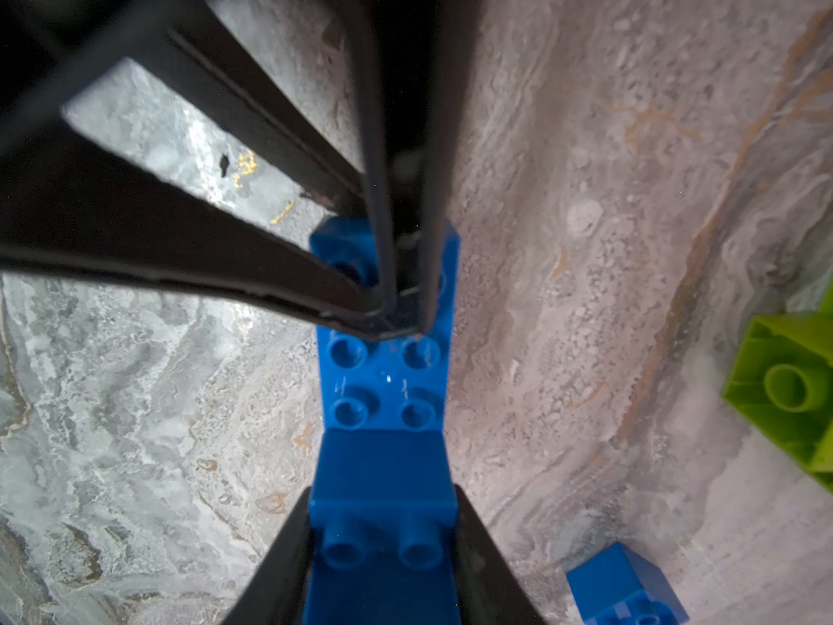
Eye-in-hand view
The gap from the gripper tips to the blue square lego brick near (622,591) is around 13 centimetres.
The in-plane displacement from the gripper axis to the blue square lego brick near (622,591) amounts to 10 centimetres to the right and 8 centimetres down.
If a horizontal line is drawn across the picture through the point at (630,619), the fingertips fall above it.
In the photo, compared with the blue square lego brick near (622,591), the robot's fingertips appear higher.
